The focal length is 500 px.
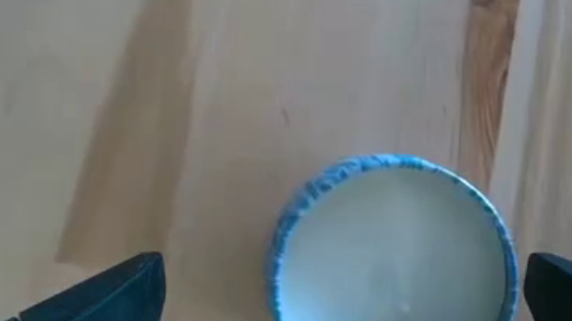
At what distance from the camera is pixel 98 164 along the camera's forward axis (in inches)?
5.86

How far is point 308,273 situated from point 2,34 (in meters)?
0.114

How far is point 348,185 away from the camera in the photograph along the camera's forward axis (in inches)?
4.60

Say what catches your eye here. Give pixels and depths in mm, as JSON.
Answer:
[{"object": "blue-patterned candle cup", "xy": [393, 283], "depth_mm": 118}]

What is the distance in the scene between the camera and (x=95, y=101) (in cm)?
15.0

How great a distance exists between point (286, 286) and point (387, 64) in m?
0.074

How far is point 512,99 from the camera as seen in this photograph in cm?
15.1

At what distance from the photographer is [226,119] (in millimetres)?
150

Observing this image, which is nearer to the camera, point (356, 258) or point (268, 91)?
point (356, 258)

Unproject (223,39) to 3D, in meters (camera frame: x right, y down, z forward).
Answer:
(-0.018, -0.036, 0.152)

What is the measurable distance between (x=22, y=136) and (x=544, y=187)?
157 mm

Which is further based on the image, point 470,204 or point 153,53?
point 153,53

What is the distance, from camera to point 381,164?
11.6 cm

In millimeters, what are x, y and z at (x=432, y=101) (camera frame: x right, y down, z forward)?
(44, -18, 151)

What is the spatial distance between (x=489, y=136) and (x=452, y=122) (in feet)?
0.040

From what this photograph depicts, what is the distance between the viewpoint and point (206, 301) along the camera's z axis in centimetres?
14.6

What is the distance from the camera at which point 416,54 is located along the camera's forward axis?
152 millimetres
